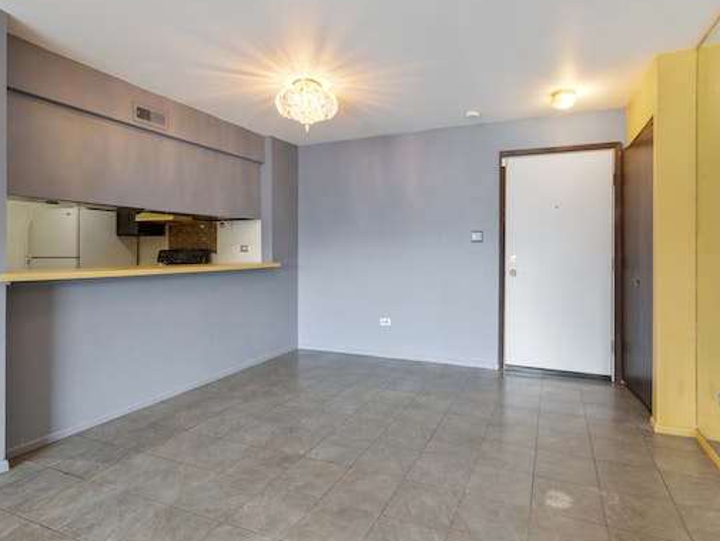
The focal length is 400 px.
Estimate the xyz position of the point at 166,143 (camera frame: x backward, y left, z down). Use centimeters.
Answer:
(-353, 166, -110)

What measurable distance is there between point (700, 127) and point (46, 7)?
3.93m

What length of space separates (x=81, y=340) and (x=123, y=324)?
0.31 m

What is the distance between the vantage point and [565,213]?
382cm

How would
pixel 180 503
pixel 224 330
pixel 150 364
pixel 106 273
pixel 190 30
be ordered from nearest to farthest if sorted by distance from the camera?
pixel 180 503 < pixel 190 30 < pixel 106 273 < pixel 150 364 < pixel 224 330

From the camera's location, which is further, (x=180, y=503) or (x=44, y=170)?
(x=44, y=170)

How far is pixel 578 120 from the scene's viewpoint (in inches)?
147

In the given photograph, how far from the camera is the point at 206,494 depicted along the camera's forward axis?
2.10 m

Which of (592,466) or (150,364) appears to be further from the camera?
(150,364)

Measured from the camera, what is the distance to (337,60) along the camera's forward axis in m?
2.73

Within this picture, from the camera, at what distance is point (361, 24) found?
2303 millimetres

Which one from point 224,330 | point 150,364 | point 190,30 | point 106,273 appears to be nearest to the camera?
point 190,30

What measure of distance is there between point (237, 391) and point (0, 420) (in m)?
1.59

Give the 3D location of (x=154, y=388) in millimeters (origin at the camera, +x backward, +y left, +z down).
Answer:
(-3402, 1671, 966)

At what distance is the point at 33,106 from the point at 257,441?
259cm

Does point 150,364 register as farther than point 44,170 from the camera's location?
Yes

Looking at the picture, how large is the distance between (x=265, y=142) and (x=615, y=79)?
343 cm

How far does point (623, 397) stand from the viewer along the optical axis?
10.9 feet

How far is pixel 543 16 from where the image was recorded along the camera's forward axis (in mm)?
2181

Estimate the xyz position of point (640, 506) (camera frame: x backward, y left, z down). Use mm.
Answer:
(-1885, -1352, 1128)

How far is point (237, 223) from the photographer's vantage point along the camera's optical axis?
187 inches

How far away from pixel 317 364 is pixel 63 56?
11.0 ft

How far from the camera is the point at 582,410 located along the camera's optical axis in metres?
3.07
